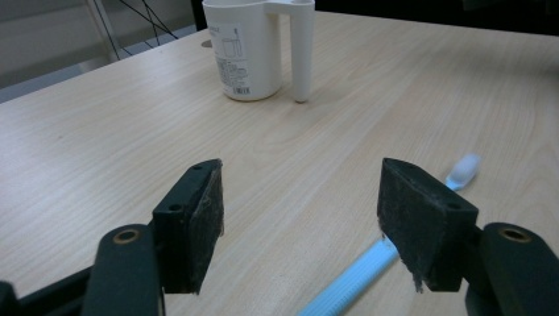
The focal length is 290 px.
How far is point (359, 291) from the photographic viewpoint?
14.9cm

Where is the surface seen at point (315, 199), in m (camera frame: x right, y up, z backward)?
(0.026, -0.029, -0.203)

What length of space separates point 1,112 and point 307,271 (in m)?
0.399

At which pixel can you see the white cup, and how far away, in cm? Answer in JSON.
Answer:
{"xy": [247, 50], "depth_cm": 27.9}

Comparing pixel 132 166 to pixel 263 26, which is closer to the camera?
pixel 132 166

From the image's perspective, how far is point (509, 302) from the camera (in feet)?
0.162

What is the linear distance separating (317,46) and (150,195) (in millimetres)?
342

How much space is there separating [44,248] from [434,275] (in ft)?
0.733

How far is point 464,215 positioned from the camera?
67mm

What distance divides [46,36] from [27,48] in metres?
0.096

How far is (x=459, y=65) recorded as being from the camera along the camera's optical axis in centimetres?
36.2

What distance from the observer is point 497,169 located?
0.218 m

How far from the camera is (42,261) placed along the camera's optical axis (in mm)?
176

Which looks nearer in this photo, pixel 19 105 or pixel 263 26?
pixel 263 26

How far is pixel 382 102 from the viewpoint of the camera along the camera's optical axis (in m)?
0.303

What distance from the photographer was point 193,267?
7.2cm

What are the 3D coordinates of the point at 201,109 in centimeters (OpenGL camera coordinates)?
(-8.6, 5.3, -31.3)

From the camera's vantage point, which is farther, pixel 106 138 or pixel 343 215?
pixel 106 138
